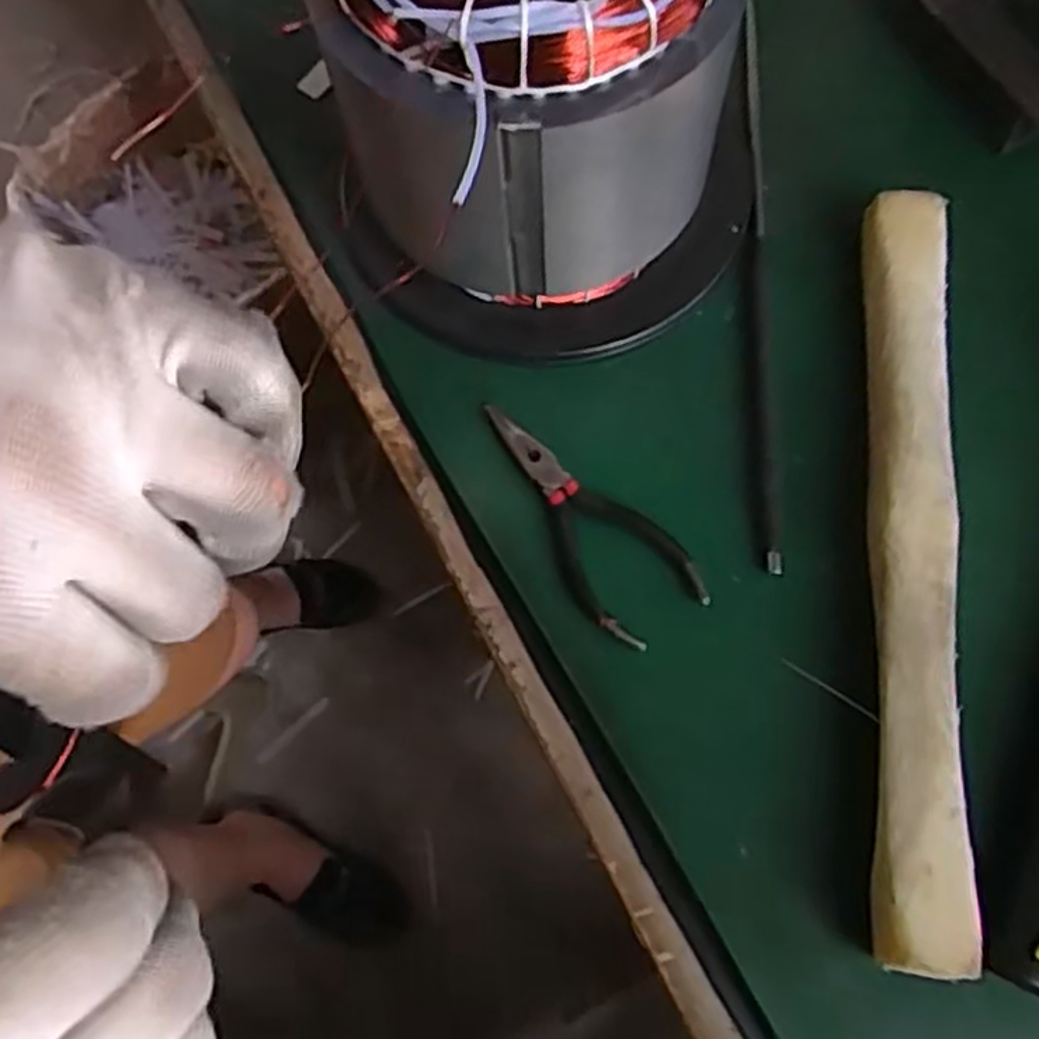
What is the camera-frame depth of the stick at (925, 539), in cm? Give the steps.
Edge pixels: (890, 191), (930, 978)
Actual size across the line of sight ≈ 31.8 cm
Size in the image = √((930 - 890)² + (978 - 191)²) = 788 px
Focal length ≈ 910 px
Distance = focal length × actual size / size in the image = 910 × 31.8 / 788 = 36.7 cm
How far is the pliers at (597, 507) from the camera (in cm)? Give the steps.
Edge pixels: (510, 418), (692, 599)
Actual size across the line of sight ≈ 11.2 cm
Size in the image = √((692 - 510)² + (599 - 418)²) = 257 px
Distance = focal length × actual size / size in the image = 910 × 11.2 / 257 = 39.7 cm
